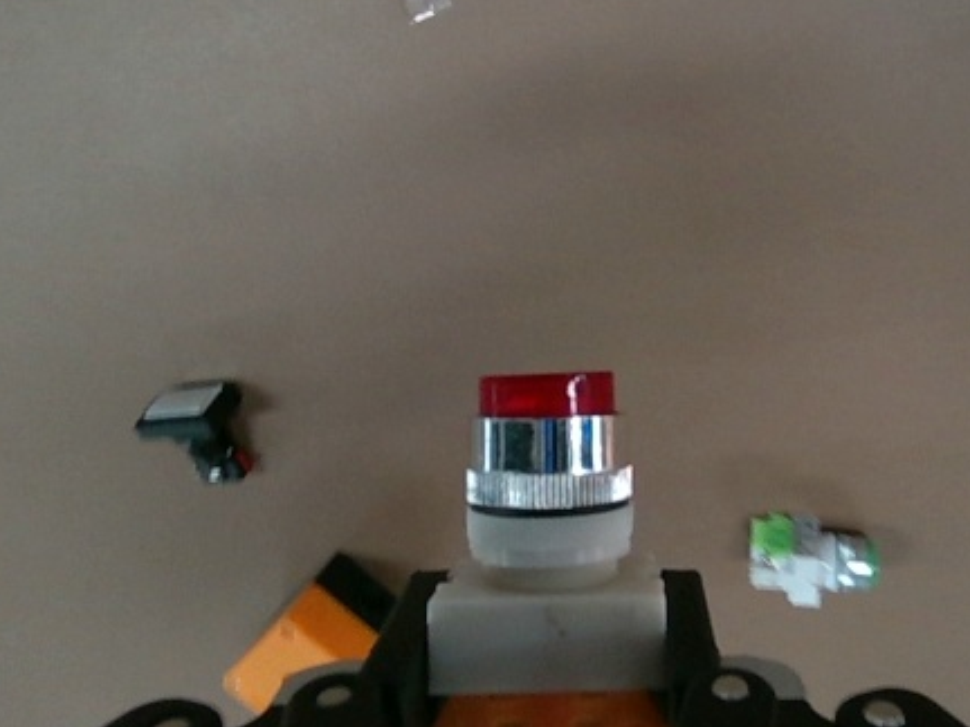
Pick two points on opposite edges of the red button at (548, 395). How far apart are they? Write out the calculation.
True span ≈ 2.3 cm
Edges: (480, 399), (610, 393)
Span in the image = sqrt((610 - 480)^2 + (399 - 393)^2) = 130 px
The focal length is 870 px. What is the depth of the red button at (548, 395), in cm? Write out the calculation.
Distance from the camera = focal length * true span / span in the image = 870 * 2.3 / 130 = 15.4 cm
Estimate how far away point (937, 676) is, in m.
0.487
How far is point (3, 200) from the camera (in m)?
0.491
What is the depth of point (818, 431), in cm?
44.4
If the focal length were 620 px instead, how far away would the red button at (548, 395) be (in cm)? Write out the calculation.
Distance from the camera = focal length * true span / span in the image = 620 * 2.3 / 130 = 11.0 cm
